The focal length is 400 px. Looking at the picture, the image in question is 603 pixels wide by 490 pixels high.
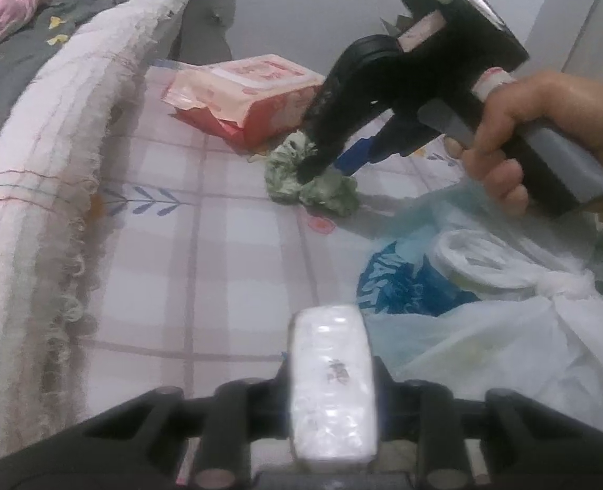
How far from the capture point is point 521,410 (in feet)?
0.256

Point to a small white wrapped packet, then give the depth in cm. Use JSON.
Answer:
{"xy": [333, 388], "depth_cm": 9.2}

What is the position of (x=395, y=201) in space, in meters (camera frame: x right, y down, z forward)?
(0.086, -0.041, 0.352)

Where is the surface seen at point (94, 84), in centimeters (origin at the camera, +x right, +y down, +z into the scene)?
(-18.0, -14.0, 28.5)

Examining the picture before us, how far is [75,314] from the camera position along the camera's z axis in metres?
0.180

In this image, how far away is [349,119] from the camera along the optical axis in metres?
0.233

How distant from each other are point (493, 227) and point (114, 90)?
33.0cm

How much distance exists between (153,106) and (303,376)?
1.251ft

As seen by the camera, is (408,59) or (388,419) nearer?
(388,419)

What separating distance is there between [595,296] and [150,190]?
11.95 inches

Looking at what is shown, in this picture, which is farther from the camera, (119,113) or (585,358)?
(119,113)

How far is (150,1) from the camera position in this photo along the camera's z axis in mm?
703

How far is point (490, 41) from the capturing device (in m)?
0.180

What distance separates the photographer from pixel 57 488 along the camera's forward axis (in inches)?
1.90

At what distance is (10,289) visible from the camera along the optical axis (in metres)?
0.144

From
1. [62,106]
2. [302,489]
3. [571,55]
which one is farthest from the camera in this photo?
[571,55]

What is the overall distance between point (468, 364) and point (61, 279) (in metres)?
0.211

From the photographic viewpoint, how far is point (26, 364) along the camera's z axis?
0.439 feet
